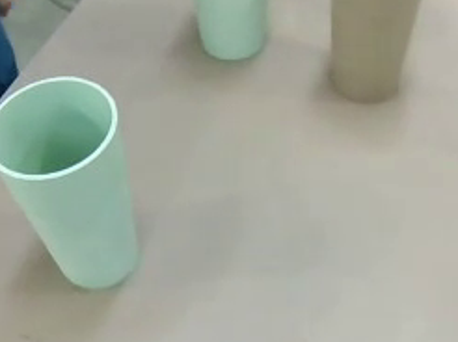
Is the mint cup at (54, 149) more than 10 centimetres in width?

no

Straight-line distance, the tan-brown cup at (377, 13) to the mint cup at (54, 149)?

28.2 centimetres

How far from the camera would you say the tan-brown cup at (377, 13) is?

50.9 centimetres

